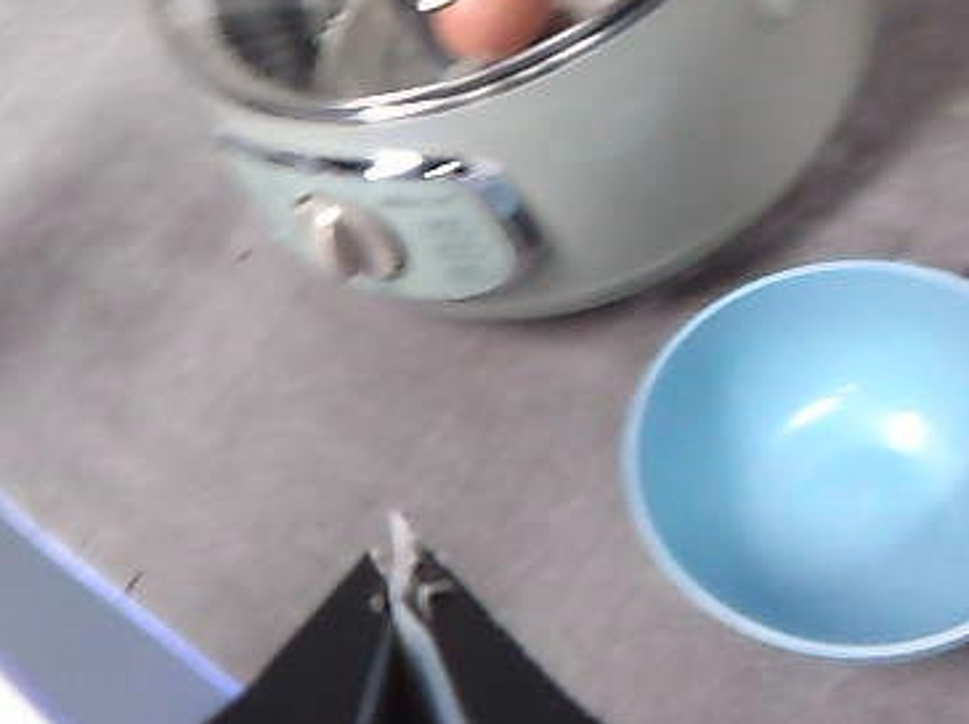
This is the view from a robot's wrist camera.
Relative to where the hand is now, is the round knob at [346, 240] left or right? left
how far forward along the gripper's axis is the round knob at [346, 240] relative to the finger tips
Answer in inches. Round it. approx. 11 in
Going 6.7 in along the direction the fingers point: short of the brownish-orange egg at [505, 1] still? yes
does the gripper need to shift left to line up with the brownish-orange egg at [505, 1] no
